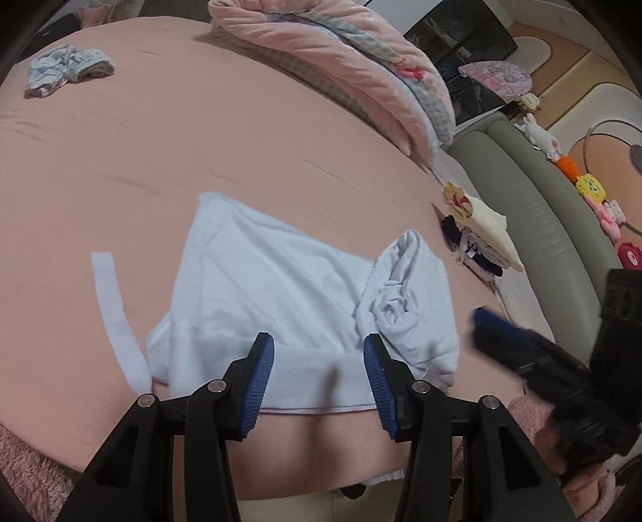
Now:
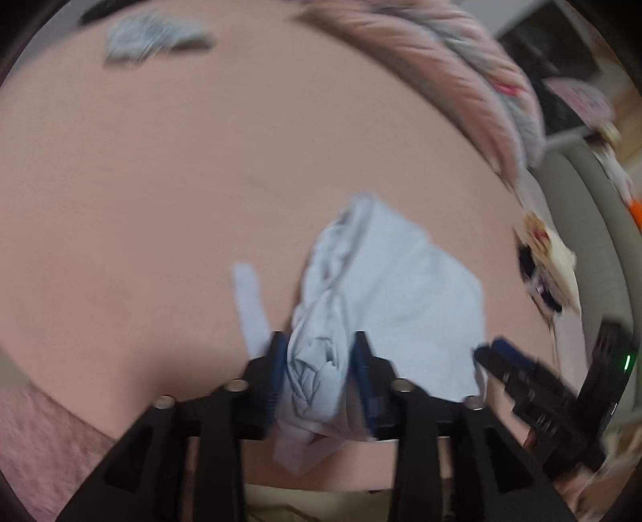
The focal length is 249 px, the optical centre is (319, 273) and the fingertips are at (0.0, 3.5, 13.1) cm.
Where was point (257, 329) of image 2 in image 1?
[114, 313]
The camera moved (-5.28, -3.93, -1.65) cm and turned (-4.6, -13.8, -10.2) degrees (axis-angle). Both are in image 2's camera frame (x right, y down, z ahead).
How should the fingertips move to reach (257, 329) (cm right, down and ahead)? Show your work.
In image 1: (114, 313)
Lens distortion: significant, but it mostly cancels in the depth
Without the rotation = (114, 313) rotated by (4.6, 13.8, 10.2) degrees = (198, 262)
Disparity in y = 262 - 329 = -67 px
Pixels from centre = 262 - 273 = -11 px
Depth = (focal length × move down - pixels from centre × move ahead) / disparity = (249 × (-3.93) - (-11) × (-1.65)) / (-67) = (-978.57 - 18.15) / (-67) = -996.72 / (-67) = 14.9 cm
Right of the camera ≈ -3.9 cm
Down from the camera ≈ 3.5 cm
Offset = (right, down, depth) - fingertips = (-3.9, 3.5, 14.9) - (0.0, 3.5, 13.1) = (-3.9, 0.0, 1.8) cm
Between the fingers? no
